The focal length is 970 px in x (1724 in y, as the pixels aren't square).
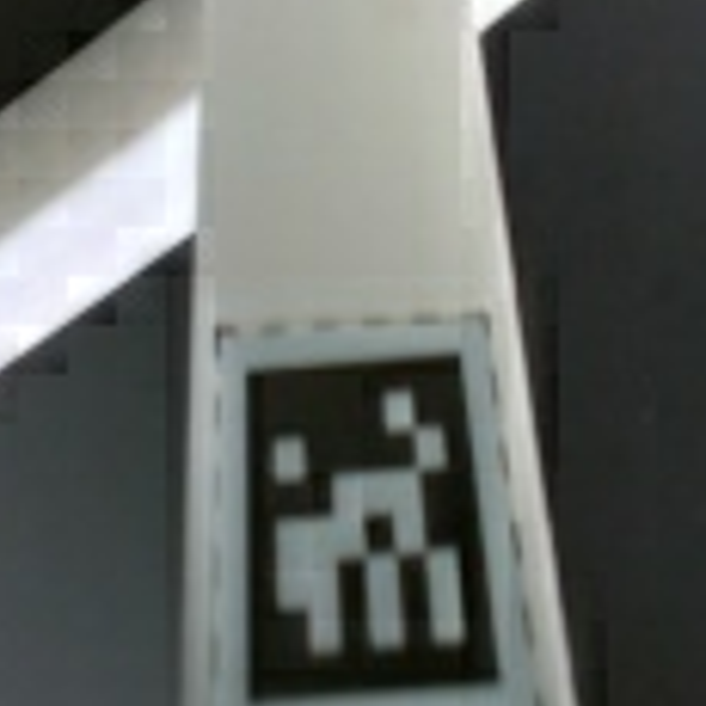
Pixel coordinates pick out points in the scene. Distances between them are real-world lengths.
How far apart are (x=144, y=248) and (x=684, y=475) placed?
0.683ft

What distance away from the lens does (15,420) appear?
29.2 cm

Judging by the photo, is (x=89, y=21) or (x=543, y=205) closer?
(x=89, y=21)

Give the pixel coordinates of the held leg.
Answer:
[371, 365]

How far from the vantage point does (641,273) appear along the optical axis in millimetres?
304

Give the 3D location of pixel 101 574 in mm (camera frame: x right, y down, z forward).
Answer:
(-86, 42, 327)

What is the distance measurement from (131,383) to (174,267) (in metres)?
0.030

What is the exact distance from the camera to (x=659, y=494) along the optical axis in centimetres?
35.1

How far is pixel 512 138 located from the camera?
0.274m

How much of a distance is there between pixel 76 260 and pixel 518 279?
0.134 meters

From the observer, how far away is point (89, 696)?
35.5 cm

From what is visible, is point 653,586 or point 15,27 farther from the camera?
point 653,586

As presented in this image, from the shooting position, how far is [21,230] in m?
0.227

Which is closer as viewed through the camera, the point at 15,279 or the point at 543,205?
the point at 15,279

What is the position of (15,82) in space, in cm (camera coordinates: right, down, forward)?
(-8.6, -3.9, 24.5)

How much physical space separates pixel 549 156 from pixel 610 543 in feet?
0.374

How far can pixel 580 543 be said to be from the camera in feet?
1.171

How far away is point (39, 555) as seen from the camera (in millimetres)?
319
